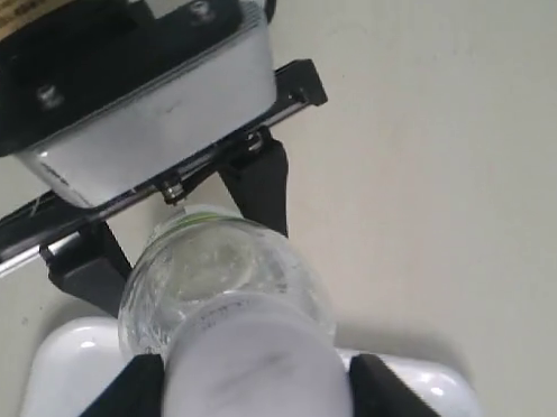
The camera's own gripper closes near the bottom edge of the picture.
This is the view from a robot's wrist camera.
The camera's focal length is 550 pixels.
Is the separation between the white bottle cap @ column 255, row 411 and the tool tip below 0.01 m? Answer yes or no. No
